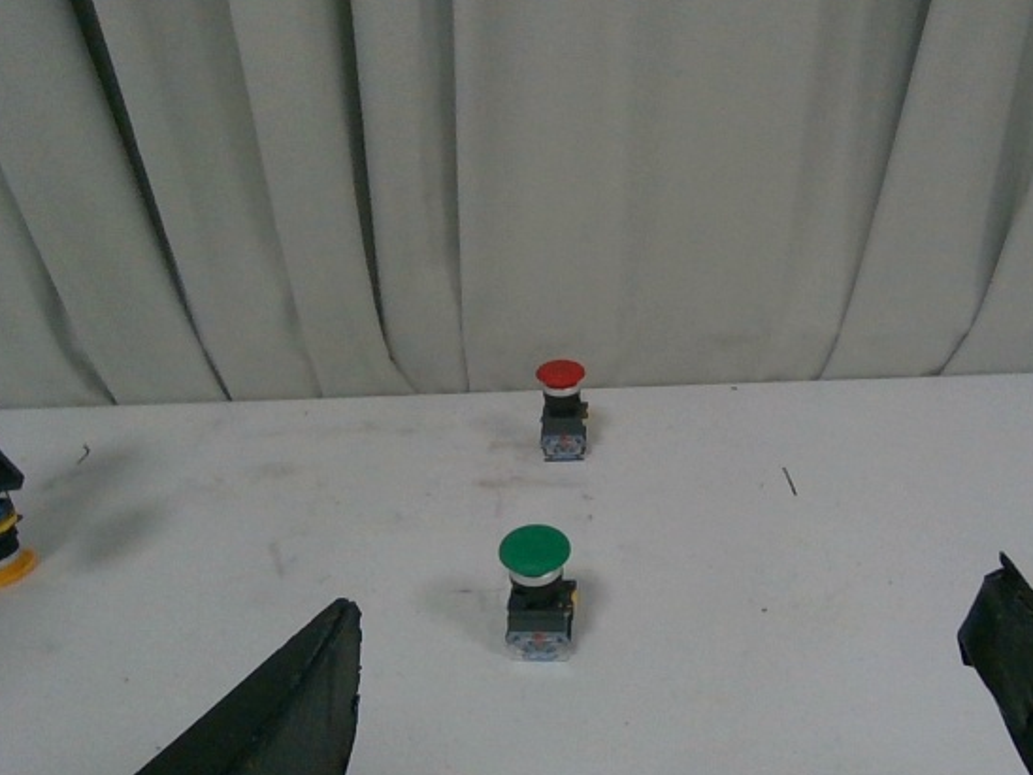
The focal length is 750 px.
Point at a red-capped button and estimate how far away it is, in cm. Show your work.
Location: (558, 376)
Edge pixels: (536, 374), (583, 374)
Span in pixels = 583 − 536 = 47 px
Physical span ≈ 3.6 cm
Depth = focal length × physical span ÷ span in pixels = 750 × 3.6 ÷ 47 = 57.4 cm
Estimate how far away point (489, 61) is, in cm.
53.4
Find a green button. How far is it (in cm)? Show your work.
Location: (532, 551)
Edge pixels: (500, 550), (570, 550)
Span in pixels = 570 − 500 = 70 px
Physical span ≈ 3.7 cm
Depth = focal length × physical span ÷ span in pixels = 750 × 3.7 ÷ 70 = 39.6 cm
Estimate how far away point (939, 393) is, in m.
0.69
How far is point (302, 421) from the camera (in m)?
0.68
